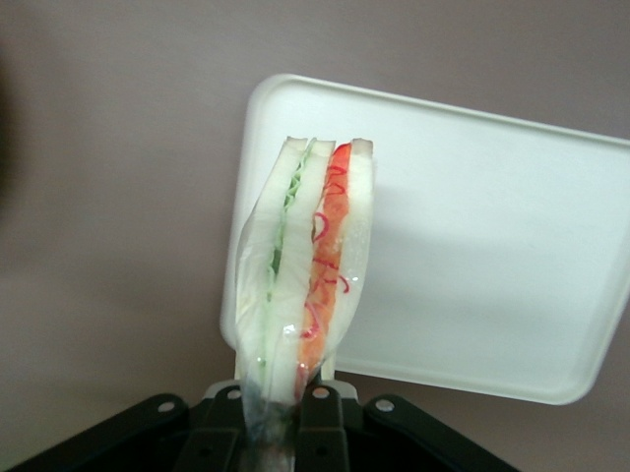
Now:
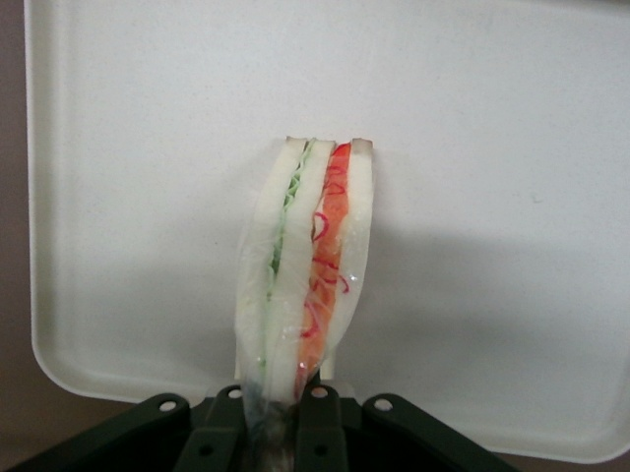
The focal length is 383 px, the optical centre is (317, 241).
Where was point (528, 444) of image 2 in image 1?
[521, 394]
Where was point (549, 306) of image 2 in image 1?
[538, 308]
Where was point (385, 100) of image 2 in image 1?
[449, 186]
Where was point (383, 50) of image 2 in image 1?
[450, 158]
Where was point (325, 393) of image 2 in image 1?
on the gripper
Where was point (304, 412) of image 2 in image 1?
on the gripper
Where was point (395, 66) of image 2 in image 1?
[456, 167]
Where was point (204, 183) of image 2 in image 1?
hidden
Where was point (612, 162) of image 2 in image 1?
[579, 226]
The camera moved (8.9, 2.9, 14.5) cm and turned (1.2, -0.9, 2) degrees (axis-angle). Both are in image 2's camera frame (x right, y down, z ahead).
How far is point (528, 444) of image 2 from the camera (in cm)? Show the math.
In image 1: (521, 394)
Lens distortion: small
Without the rotation = (521, 394) rotated by (-1.2, 0.9, -2) degrees = (536, 397)
Disparity in y = 397 − 444 = -47 px
Pixels from centre = 397 − 241 = 156 px
Depth = (focal length × move down − pixels from centre × move ahead) / disparity = (383 × 2.9 − 156 × 14.5) / (-47) = (1110.7 − 2262) / (-47) = -1151.3 / (-47) = 24.5 cm
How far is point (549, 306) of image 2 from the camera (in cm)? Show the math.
In image 1: (538, 308)
Lens distortion: small
Without the rotation = (538, 308) rotated by (-1.2, 0.9, -2) degrees = (549, 309)
Disparity in y = 309 − 306 = 3 px, too small to triangulate
Depth by eye ≈ 22.9 cm
